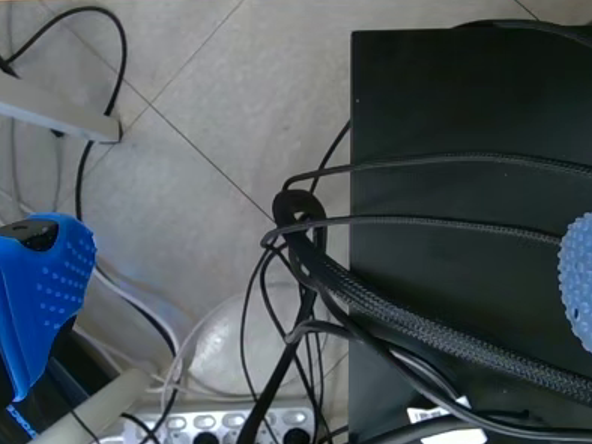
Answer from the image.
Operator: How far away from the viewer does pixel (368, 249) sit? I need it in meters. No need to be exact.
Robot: 0.34 m
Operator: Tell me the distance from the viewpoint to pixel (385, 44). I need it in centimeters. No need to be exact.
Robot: 33 cm
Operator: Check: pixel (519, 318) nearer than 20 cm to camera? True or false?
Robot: false
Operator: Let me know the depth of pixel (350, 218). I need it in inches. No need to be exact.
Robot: 13 in
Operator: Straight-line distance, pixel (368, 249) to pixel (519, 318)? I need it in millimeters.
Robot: 92 mm
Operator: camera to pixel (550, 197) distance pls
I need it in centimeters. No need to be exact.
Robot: 33 cm
